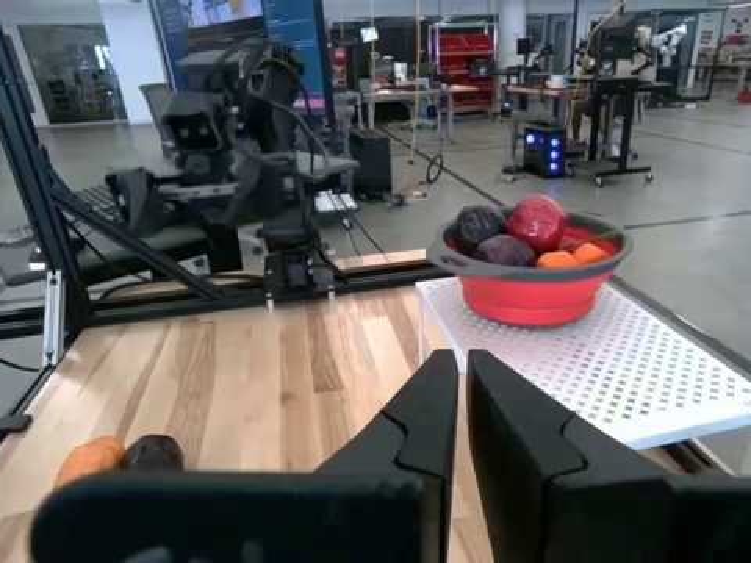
(1) How wide is the red ball located at [535, 224] where the fingers would close on it (inches)? Roughly is fine. Reply in plain English.
Solution: The width across the red ball located at [535, 224] works out to 2 inches.
(2) how far away is the red bowl located at [518, 296] from the camera in this shot
In inches, please. Roughly is fine. Reply in plain English.
Solution: The distance from the camera to the red bowl located at [518, 296] comes out to 19 inches.
(3) Please tell me the depth of the red ball located at [535, 224] as seen from the camera. In inches, please. Roughly is fine. Reply in plain English.
Solution: The red ball located at [535, 224] lies at roughly 20 inches from the camera.
